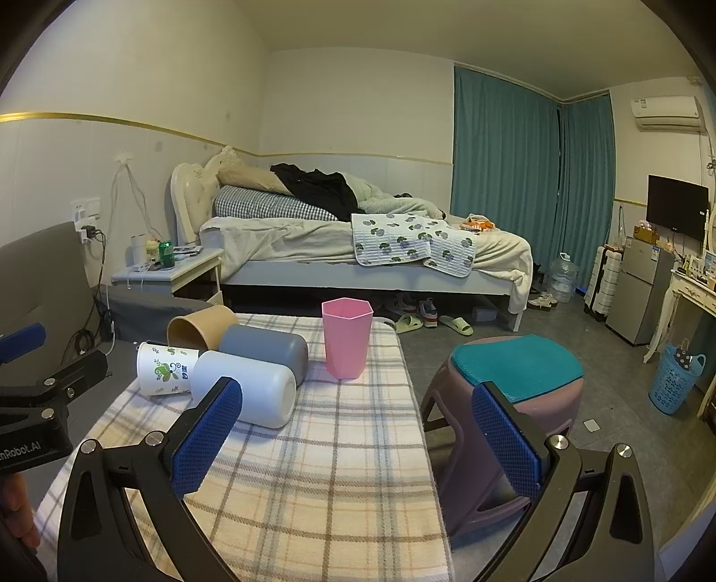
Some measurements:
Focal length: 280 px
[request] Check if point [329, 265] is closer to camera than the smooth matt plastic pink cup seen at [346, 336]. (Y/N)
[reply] N
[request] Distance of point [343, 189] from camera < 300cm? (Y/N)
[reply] Y
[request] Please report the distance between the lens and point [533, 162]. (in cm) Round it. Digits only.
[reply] 255
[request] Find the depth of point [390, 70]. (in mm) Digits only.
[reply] 2196
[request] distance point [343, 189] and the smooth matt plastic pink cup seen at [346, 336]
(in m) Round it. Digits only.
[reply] 1.48
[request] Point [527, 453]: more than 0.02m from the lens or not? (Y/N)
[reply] Y
